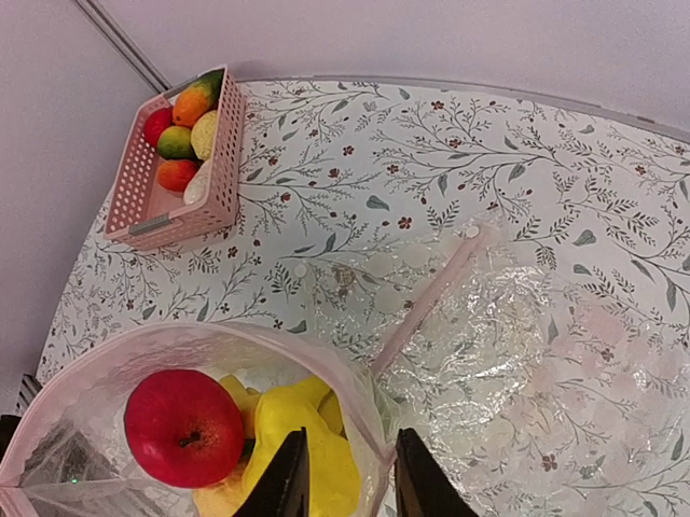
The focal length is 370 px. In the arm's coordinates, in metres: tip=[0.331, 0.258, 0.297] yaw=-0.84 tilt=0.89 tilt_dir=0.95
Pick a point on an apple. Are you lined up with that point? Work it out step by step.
Apple: at (183, 420)
Where the gripper would land if lowered vertically: (426, 416)
Gap right in the picture: about -0.113 m
Gap up in the picture: about 0.002 m
Picture right, in the arm's axes = (cos(yaw), sin(yaw)) = (cos(-0.84), sin(-0.84)) = (0.667, -0.745)
Picture up, in the arm's axes = (-sin(yaw), cos(yaw)) = (0.745, 0.667)
Move = gap right * picture right + gap up * picture up = -0.113 * (0.667, -0.745) + 0.002 * (0.745, 0.667) = (-0.074, 0.086) m
New position = tip + move = (0.331, 0.258) + (-0.074, 0.086) = (0.257, 0.344) m
Length of the move = sqrt((-0.074)^2 + 0.086^2) = 0.113 m
Lined up (within 0.02 m)? 0.113 >= 0.02, so no
